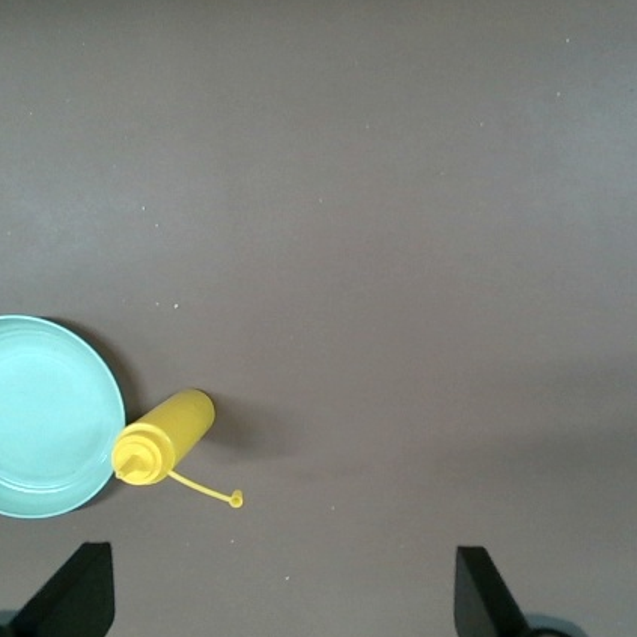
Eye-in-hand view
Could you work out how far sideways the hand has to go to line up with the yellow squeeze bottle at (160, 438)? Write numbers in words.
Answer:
Eleven centimetres left.
